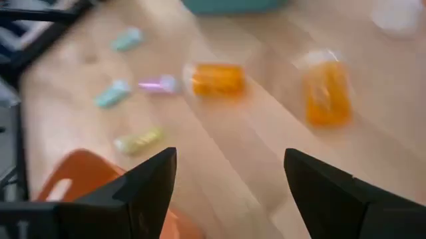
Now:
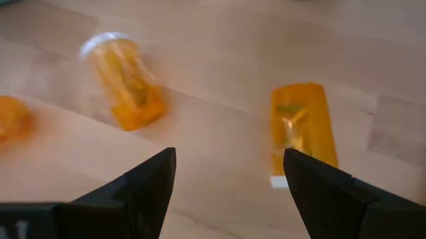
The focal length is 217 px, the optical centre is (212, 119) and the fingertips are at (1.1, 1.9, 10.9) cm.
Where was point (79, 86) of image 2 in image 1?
[280, 78]
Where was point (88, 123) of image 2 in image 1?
[277, 105]
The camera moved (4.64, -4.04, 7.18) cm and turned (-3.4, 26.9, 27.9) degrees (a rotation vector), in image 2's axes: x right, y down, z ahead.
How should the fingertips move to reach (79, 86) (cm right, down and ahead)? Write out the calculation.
Match in image 1: (280, 78)
Lens distortion: small
With the camera's turn undone = (280, 78) rotated by (3.4, -26.9, -27.9) degrees = (149, 63)
Shift in x = 149 - 79 = 70 px
Pixels from centre = 149 - 212 = -63 px
Depth = (focal length * move right - pixels from centre * move ahead) / shift = (217 * 4.64 - (-63) * 7.18) / 70 = (1006.88 - (-452.34)) / 70 = 1459.22 / 70 = 20.8 cm
Right of the camera = (x - centre x) * depth / focal length = (79 - 212) * 20.8 / 217 = -12.7 cm
Down from the camera = (y - centre y) * depth / focal length = (86 - 119) * 20.8 / 217 = -3.2 cm
From the fingertips = (right, down, depth) - fingertips = (-12.7, -3.2, 20.8) - (1.1, 1.9, 10.9) = (-13.8, -5.1, 9.9) cm
Between the fingers? no
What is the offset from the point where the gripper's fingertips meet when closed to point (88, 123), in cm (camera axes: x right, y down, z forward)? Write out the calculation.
Match in image 1: (277, 105)
Lens distortion: small
With the camera's turn undone = (277, 105) rotated by (3.4, -26.9, -27.9) degrees = (160, 89)
Shift in x = 160 - 88 = 72 px
Pixels from centre = 160 - 212 = -52 px
Depth = (focal length * move right - pixels from centre * move ahead) / shift = (217 * 4.64 - (-52) * 7.18) / 72 = (1006.88 - (-373.36)) / 72 = 1380.24 / 72 = 19.2 cm
Right of the camera = (x - centre x) * depth / focal length = (88 - 212) * 19.2 / 217 = -11.0 cm
Down from the camera = (y - centre y) * depth / focal length = (123 - 119) * 19.2 / 217 = 0.4 cm
From the fingertips = (right, down, depth) - fingertips = (-11.0, 0.4, 19.2) - (1.1, 1.9, 10.9) = (-12.1, -1.5, 8.3) cm
Between the fingers? no
